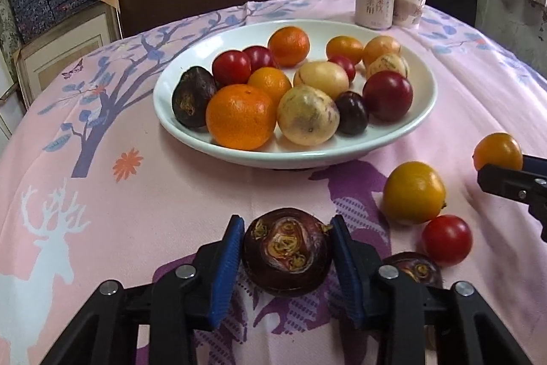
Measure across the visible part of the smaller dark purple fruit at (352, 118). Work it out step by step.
True span ≈ 3.2 cm
Edge pixels: (350, 91), (354, 135)
Apparent span = √((354 − 350)² + (135 − 91)²) = 44 px
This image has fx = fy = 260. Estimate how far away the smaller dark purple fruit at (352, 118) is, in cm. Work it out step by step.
Depth = focal length × true span / apparent span = 260 × 3.2 / 44 = 18.9 cm
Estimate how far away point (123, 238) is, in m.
0.147
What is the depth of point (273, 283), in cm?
10.1
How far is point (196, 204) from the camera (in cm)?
16.4
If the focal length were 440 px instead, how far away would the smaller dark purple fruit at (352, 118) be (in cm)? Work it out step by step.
Depth = focal length × true span / apparent span = 440 × 3.2 / 44 = 32.0 cm
